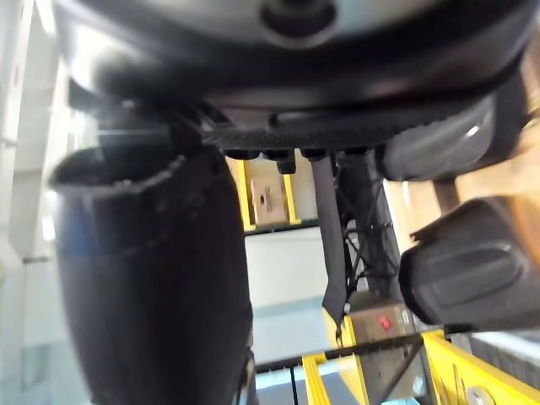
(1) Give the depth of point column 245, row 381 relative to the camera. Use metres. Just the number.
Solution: 0.07
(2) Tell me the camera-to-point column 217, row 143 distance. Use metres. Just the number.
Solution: 0.07
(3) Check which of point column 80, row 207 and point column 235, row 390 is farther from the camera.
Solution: point column 235, row 390
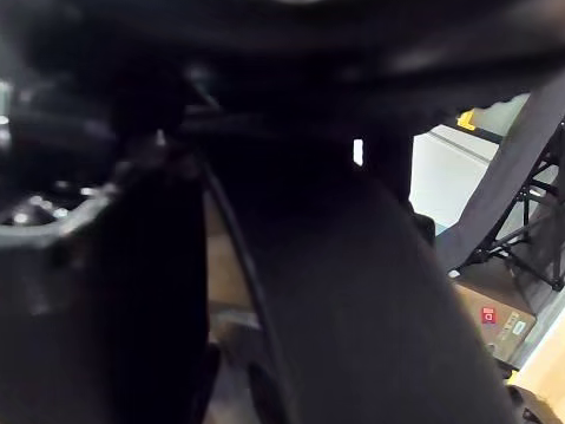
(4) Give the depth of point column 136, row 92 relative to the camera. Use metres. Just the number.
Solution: 0.06
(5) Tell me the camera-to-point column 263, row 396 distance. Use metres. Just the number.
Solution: 0.06
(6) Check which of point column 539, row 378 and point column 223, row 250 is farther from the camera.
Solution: point column 539, row 378
